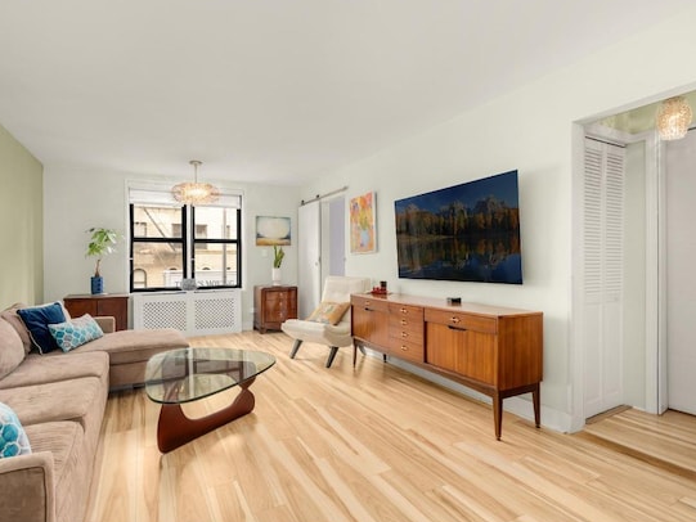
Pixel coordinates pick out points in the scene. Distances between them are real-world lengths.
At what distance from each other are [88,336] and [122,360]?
0.45m

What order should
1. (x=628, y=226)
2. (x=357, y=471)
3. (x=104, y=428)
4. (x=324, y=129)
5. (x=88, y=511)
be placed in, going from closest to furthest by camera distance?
1. (x=88, y=511)
2. (x=357, y=471)
3. (x=104, y=428)
4. (x=628, y=226)
5. (x=324, y=129)

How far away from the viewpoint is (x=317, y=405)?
3.07m

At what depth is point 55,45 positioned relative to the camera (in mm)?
2174

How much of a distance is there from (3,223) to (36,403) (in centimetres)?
232

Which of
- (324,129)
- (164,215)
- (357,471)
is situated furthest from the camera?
(164,215)

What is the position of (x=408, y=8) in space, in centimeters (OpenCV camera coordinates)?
(30, -126, 197)

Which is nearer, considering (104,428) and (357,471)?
(357,471)

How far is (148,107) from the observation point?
310 cm

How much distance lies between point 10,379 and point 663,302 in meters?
4.50

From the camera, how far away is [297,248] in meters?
6.59

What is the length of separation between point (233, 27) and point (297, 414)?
2.52m

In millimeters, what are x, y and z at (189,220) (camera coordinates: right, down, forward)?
(-2421, -619, 5913)

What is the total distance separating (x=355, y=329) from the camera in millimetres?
4138

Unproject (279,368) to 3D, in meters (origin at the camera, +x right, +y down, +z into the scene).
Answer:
(-0.71, 1.11, 4.07)

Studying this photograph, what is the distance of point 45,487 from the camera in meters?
1.21

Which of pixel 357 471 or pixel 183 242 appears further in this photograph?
pixel 183 242

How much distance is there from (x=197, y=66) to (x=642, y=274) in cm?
354

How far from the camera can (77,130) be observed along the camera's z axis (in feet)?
11.9

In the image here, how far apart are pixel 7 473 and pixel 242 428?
5.15 feet

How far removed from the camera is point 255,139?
13.2 feet

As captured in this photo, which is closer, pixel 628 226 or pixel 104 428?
pixel 104 428

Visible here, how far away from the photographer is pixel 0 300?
132 inches
